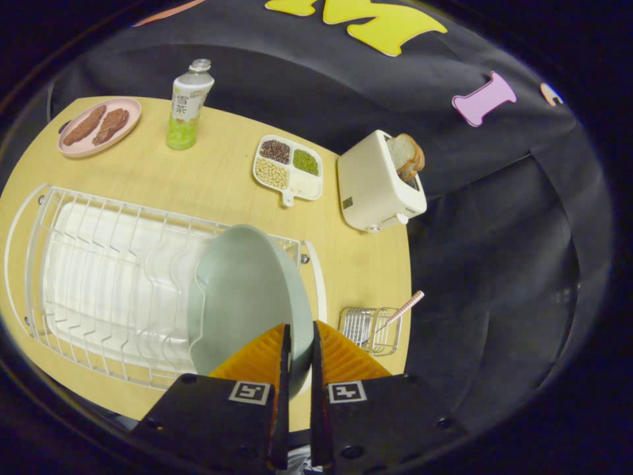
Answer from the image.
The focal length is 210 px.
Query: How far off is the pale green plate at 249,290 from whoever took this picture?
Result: 201 millimeters
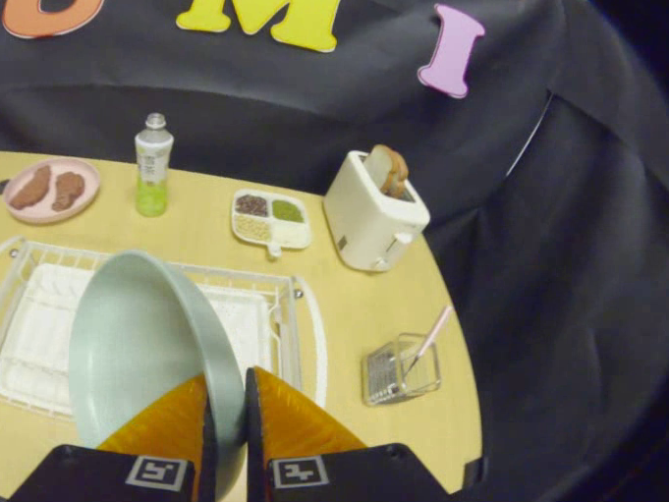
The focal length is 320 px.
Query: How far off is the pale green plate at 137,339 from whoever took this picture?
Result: 187 millimeters
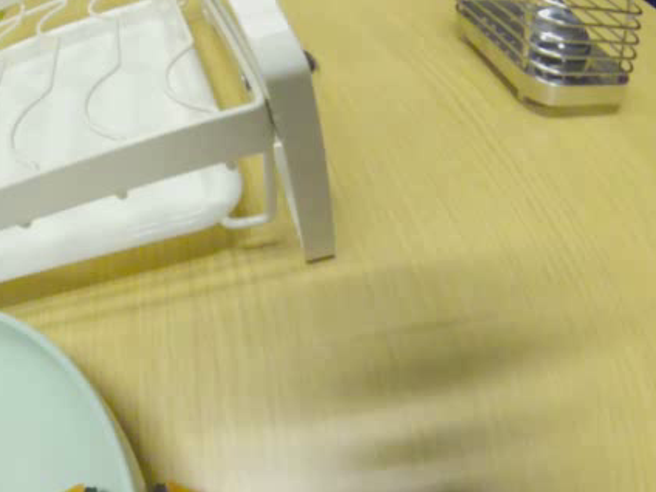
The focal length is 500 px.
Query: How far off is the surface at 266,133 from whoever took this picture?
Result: 121 millimeters
